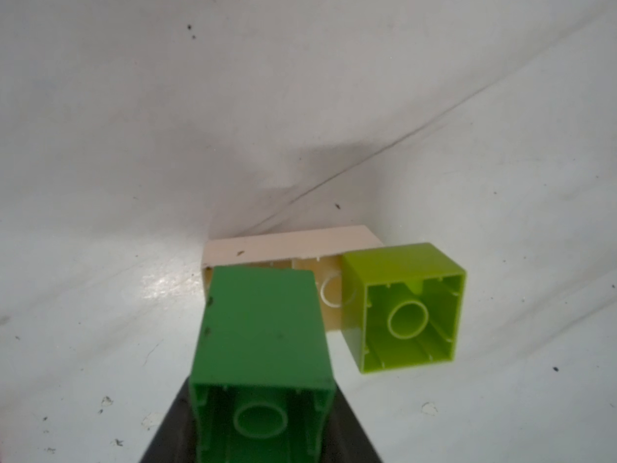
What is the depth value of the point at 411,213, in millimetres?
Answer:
Estimated at 143 mm.
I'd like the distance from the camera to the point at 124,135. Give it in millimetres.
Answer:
About 105 mm.
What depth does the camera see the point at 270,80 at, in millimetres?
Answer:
About 111 mm.
